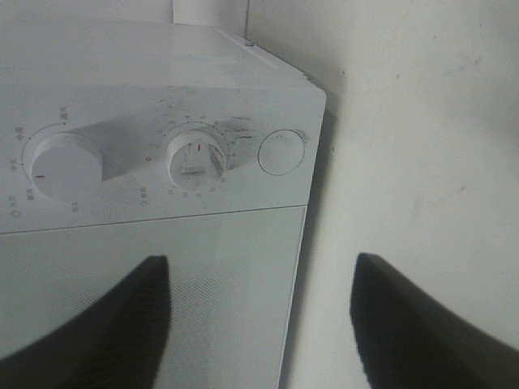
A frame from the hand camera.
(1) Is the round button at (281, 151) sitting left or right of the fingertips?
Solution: right
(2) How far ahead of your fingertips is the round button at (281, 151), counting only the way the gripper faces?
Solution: about 6.9 inches
